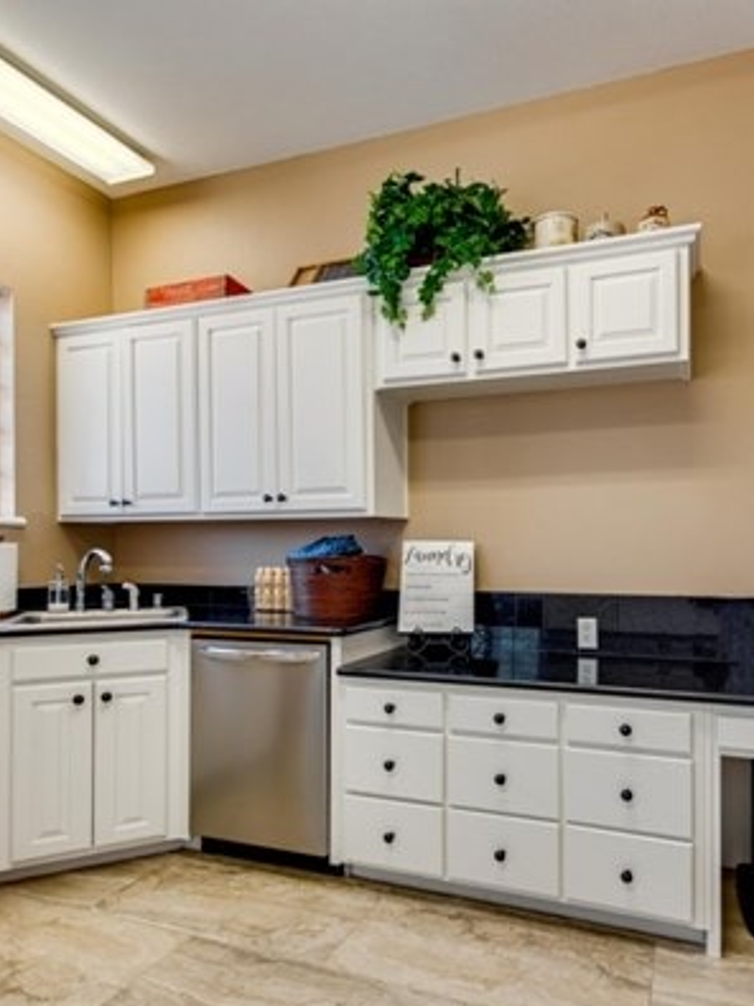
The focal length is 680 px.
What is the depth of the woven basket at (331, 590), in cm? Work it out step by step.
Endpoints: (290, 587), (384, 587)
Real size ≈ 37.5 cm
Size in pixels = 384 − 290 = 94 px
Distance = focal length × real size ÷ size in pixels = 680 × 37.5 ÷ 94 = 271.3 cm
